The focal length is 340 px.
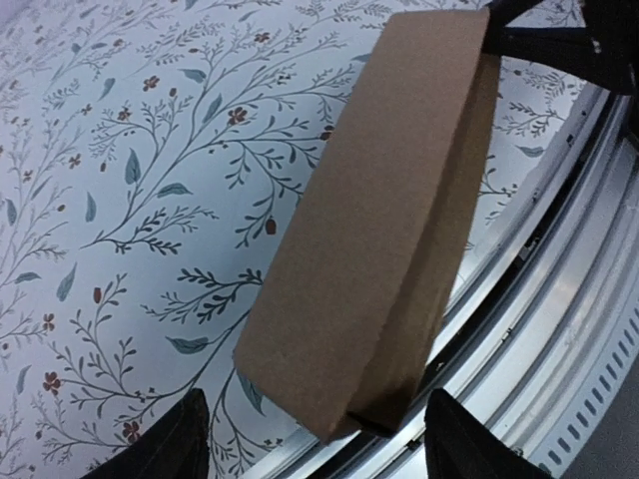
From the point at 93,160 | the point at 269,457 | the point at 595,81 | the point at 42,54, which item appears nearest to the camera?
the point at 595,81

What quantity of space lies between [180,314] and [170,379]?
4.2cm

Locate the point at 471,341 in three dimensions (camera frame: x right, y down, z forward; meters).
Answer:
(0.100, 0.069, 0.196)

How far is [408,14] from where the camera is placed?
0.14 m

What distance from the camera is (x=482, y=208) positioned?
213 mm

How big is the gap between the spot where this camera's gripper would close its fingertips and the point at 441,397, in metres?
0.04

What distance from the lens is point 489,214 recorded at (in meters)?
0.21

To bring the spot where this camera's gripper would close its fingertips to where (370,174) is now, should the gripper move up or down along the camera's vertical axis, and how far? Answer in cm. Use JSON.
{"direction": "up", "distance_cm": 7.3}

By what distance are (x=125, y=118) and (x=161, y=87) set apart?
4.0cm

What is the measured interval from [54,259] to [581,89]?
49.6 cm

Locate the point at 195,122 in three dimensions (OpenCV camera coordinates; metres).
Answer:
(-0.092, -0.085, 0.237)

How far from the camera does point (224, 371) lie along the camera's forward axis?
7.40 inches

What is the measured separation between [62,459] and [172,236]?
0.648ft

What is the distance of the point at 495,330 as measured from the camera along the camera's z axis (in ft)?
0.62

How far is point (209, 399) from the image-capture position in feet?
0.60

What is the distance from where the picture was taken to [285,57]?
0.25 metres

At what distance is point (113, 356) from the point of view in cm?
19.0

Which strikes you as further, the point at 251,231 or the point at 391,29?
the point at 251,231

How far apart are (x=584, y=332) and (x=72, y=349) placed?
1.198 ft

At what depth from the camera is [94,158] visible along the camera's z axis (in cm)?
23.3

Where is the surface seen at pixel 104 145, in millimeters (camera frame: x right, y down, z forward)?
(-174, -73, 236)

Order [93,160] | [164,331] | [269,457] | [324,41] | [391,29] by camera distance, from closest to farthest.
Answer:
1. [391,29]
2. [269,457]
3. [164,331]
4. [93,160]
5. [324,41]

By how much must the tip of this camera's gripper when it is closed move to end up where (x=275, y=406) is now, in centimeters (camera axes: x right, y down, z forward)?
(-2.4, 4.8, 8.9)

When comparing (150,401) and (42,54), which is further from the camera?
(42,54)

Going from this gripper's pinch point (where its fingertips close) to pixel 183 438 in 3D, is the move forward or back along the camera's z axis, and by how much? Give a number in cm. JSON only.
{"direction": "back", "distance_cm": 2.2}

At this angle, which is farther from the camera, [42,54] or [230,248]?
[42,54]

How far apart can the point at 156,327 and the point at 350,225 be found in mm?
155
